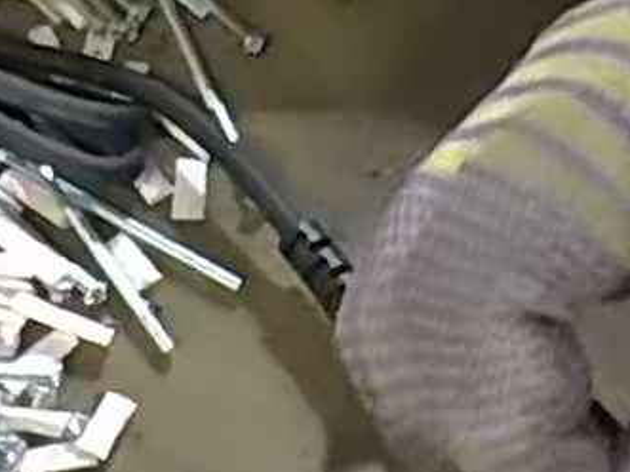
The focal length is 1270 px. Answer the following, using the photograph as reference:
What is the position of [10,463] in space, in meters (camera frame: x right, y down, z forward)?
(-0.066, 0.049, 0.267)

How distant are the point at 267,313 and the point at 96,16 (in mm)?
98

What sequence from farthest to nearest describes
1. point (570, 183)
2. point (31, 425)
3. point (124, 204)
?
point (124, 204) > point (31, 425) > point (570, 183)

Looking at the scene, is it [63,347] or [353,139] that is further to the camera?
[353,139]

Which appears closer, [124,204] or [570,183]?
[570,183]

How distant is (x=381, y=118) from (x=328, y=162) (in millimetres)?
19

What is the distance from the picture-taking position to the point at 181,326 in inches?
11.36

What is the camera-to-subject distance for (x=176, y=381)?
0.282 meters

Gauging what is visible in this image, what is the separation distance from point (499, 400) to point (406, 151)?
0.155 metres

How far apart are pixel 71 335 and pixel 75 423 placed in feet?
0.070

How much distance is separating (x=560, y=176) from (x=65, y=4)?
0.200m

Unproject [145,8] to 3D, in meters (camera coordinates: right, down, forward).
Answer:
(-0.045, -0.060, 0.333)

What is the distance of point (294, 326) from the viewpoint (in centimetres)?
28.6

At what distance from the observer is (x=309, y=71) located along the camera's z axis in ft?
1.074

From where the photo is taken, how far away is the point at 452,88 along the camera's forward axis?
0.331 metres

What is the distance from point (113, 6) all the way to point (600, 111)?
192 millimetres

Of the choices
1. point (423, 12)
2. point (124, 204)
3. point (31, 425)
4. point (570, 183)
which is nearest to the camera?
point (570, 183)

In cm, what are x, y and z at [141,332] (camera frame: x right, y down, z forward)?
(-3.9, 2.2, 28.6)

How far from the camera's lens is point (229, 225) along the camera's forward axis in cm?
30.2

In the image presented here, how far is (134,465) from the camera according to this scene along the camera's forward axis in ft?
0.895

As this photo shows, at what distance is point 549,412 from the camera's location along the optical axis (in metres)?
0.167

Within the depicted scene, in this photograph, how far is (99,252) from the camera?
291mm

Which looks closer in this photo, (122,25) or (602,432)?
(602,432)
